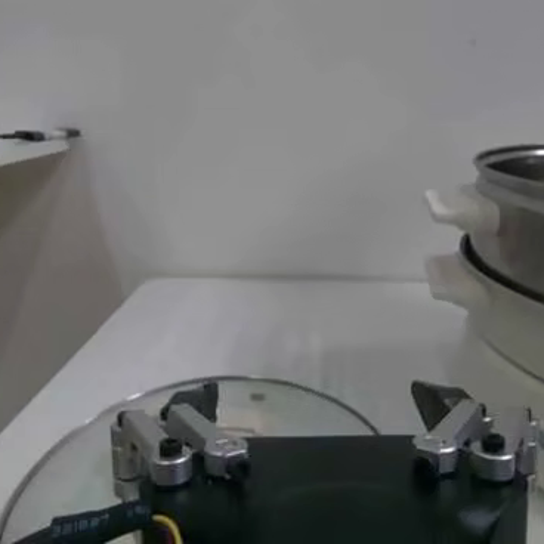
What's the matt cream plastic handle at (456,286)'s width, in inches? Tell me briefly. -> 1.2 inches, roughly.
